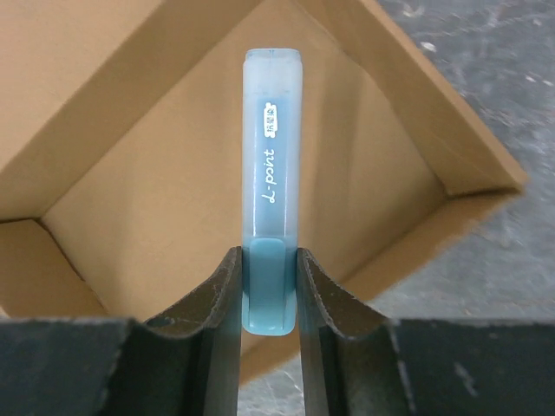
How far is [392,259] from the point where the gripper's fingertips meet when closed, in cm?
8.7

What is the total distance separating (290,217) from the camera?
13.6cm

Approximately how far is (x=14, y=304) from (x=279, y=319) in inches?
6.62

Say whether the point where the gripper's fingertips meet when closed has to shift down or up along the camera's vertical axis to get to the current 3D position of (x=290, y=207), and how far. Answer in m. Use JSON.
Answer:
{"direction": "up", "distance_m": 0.021}

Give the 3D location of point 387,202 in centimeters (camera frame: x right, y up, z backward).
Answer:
(7.2, 0.4, -22.0)

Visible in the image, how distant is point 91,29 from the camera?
17.2cm

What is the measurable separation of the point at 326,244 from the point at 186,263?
0.100m

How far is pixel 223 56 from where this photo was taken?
228mm

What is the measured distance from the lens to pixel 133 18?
0.565ft

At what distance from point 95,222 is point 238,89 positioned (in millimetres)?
143

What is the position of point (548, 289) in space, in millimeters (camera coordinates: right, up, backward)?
(174, -51, -214)

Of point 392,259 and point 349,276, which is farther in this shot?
point 349,276

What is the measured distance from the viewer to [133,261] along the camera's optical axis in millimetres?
248

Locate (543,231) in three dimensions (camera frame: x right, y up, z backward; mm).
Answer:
(169, -14, -212)

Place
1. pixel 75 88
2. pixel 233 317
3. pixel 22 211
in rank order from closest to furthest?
1. pixel 233 317
2. pixel 75 88
3. pixel 22 211

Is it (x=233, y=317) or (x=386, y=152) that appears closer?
(x=233, y=317)

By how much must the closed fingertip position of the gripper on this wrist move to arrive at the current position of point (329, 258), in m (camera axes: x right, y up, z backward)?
(0.038, -0.013, -0.079)

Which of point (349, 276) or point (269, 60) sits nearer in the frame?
point (269, 60)

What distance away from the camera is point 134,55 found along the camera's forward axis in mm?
187

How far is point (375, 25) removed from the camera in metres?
0.159

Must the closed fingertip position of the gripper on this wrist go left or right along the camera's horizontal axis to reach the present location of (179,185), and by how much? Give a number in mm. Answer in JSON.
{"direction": "left", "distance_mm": 66}

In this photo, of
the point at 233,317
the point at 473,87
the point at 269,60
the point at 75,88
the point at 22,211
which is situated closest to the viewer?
the point at 233,317

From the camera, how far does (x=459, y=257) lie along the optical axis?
0.219 meters

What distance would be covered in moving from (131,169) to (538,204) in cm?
27.1

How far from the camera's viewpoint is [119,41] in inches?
6.92

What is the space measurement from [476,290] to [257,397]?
0.556ft

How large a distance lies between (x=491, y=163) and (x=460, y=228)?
34mm
